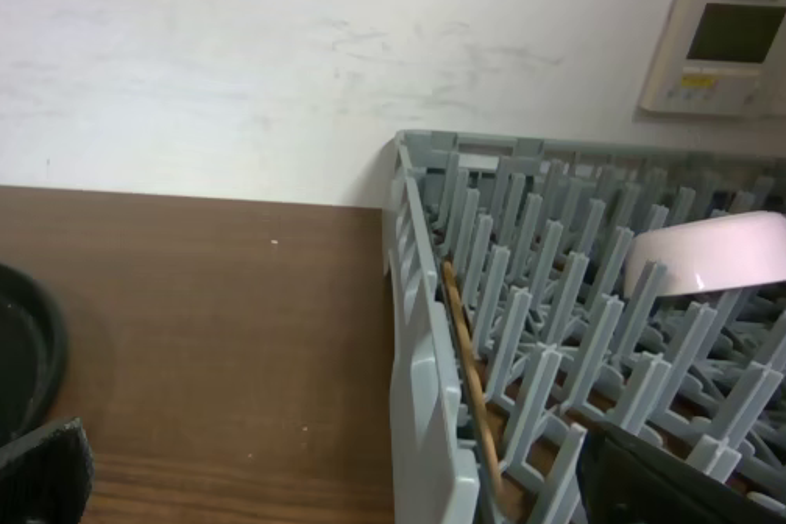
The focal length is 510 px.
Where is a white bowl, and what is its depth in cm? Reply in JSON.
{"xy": [732, 251], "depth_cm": 33.2}
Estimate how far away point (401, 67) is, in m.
0.544
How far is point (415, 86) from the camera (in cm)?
55.3
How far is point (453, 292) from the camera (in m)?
0.417
